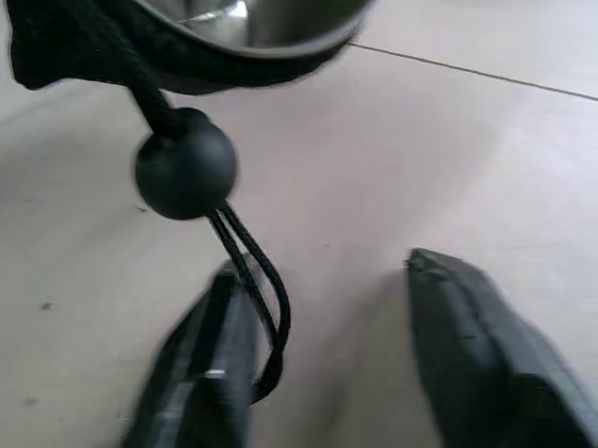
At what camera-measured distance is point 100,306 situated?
0.116 metres

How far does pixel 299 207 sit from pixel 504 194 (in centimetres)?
6.7

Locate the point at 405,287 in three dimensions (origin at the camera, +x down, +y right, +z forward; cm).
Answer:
(1.8, 3.1, 10.3)

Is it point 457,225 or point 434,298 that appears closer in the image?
point 434,298

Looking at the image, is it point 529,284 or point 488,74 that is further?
point 488,74

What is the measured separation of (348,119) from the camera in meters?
0.153

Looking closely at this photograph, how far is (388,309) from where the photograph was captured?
3.90 inches

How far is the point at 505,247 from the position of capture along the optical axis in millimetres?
106

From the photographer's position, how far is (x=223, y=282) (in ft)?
0.271

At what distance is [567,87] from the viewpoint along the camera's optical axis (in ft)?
0.485

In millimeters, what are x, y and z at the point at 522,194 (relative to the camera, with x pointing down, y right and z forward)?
(-10, 74, 118)

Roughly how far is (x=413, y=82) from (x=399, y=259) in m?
0.096

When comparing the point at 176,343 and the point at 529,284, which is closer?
the point at 176,343

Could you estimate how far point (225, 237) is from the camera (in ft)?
0.283

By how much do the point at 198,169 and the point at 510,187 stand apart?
102 millimetres

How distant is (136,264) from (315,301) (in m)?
0.061

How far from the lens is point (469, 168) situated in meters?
0.129
